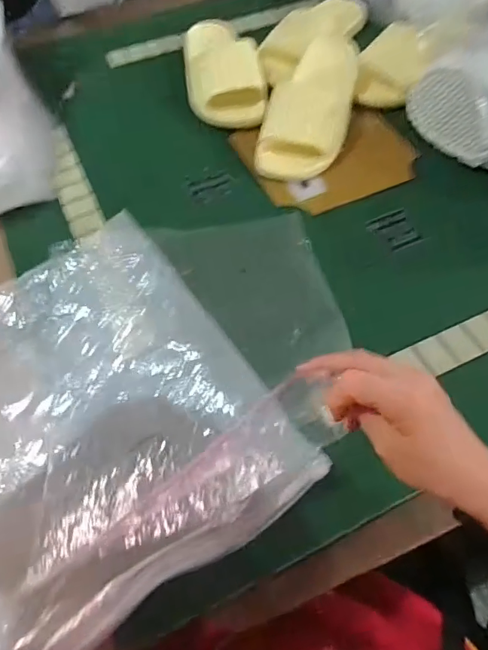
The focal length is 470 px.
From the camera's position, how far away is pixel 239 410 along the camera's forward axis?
16.70 inches

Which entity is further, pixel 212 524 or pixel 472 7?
pixel 472 7

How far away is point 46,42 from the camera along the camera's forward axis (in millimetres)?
828

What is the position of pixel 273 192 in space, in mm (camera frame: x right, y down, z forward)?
(37, -171, 611)

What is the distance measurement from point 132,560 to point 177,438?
0.336 ft

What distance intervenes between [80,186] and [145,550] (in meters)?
0.464

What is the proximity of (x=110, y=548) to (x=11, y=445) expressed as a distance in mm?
156

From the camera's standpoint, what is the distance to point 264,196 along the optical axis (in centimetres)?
61.4

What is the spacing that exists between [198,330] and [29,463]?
202 millimetres

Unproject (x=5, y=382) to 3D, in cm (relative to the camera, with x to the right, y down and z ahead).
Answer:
(-24.5, 5.9, 48.7)

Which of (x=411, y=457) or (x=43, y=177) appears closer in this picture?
(x=411, y=457)

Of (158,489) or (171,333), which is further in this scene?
(171,333)

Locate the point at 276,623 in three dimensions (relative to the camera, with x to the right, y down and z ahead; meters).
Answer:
(0.034, 0.312, 0.495)

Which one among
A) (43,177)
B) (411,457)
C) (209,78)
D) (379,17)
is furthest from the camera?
(379,17)

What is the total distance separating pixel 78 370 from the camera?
485 millimetres

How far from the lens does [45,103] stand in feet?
2.350

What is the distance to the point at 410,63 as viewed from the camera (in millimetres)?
694

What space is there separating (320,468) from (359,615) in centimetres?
21.0

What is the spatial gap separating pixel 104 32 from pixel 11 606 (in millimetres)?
882

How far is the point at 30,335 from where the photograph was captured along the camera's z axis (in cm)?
51.1

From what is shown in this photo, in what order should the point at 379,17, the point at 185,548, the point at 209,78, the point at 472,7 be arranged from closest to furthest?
the point at 185,548 → the point at 209,78 → the point at 472,7 → the point at 379,17

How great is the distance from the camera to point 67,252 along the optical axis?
55.6 cm

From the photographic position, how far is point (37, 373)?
489mm
